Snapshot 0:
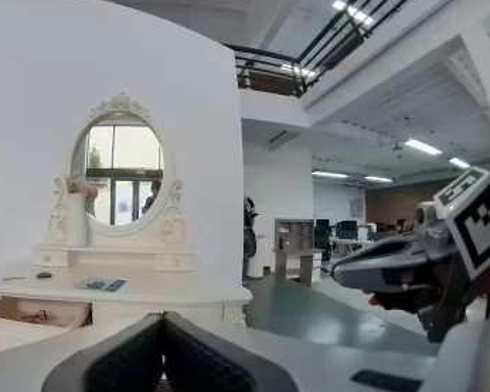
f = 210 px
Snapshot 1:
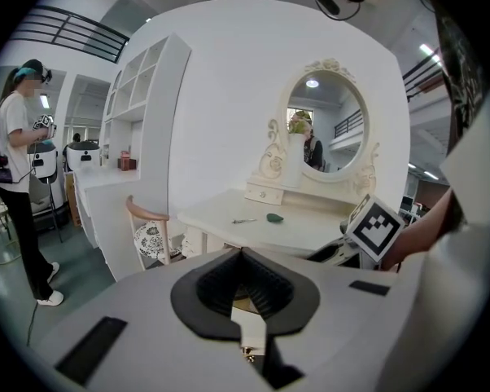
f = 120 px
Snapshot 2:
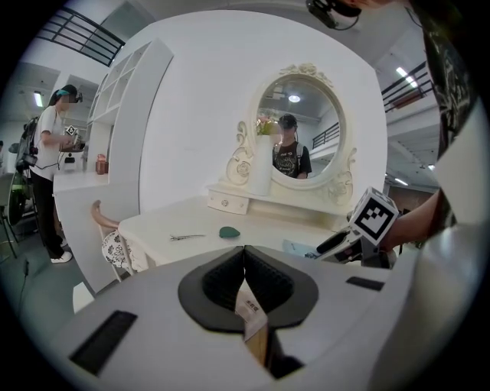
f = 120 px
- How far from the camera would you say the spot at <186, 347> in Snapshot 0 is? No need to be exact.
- 8 centimeters.
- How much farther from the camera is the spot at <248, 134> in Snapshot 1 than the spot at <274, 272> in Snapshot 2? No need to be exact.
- 57 centimeters.
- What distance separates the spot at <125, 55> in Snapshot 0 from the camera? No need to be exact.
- 95 centimeters.
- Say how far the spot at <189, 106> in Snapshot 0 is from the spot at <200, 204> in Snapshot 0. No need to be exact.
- 52 centimeters.
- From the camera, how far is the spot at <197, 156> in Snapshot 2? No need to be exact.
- 59 centimeters.
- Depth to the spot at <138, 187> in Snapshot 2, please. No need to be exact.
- 71 centimeters.
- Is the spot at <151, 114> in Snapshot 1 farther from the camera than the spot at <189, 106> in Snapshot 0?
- No.
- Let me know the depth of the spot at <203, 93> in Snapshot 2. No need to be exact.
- 54 centimeters.
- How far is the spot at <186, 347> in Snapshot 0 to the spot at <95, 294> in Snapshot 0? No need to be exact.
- 58 centimeters.
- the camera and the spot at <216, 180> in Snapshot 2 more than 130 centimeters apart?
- No.
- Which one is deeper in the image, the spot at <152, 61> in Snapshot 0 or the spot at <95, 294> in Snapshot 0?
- The spot at <152, 61> in Snapshot 0.
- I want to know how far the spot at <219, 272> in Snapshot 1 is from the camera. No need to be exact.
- 8 centimeters.
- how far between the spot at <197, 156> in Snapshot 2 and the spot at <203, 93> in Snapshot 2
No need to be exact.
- 39 centimeters.
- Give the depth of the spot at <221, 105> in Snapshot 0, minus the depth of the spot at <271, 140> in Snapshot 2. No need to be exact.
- 74 centimeters.
